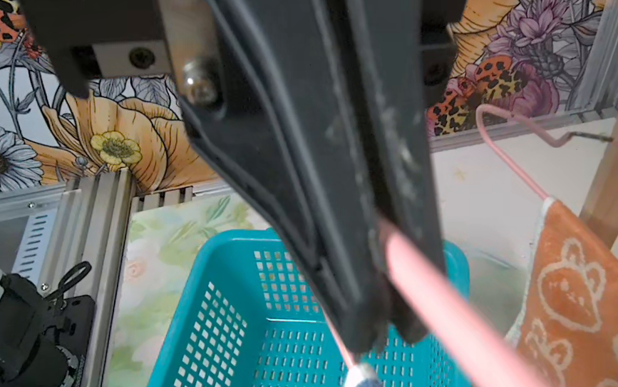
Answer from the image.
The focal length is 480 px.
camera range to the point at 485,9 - 615 mm
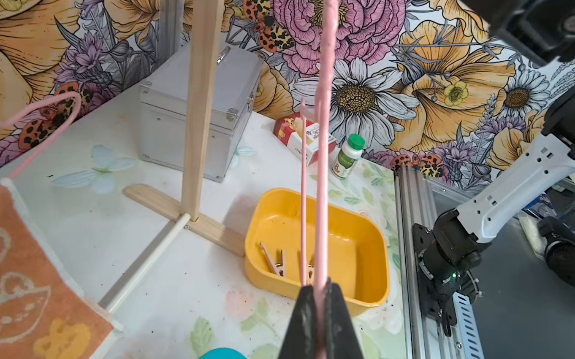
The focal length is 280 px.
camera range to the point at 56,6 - 476 mm
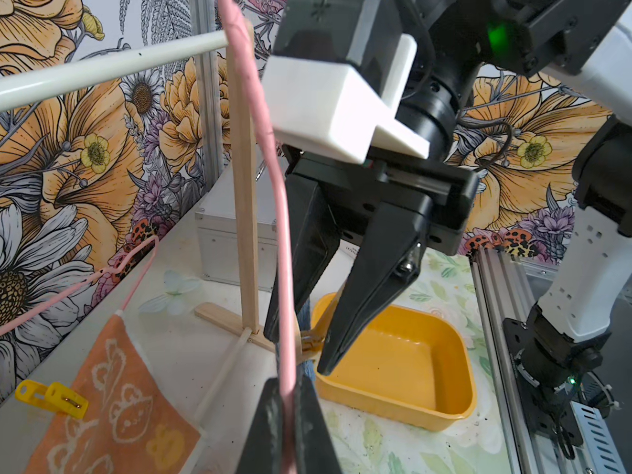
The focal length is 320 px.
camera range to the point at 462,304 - 694 mm
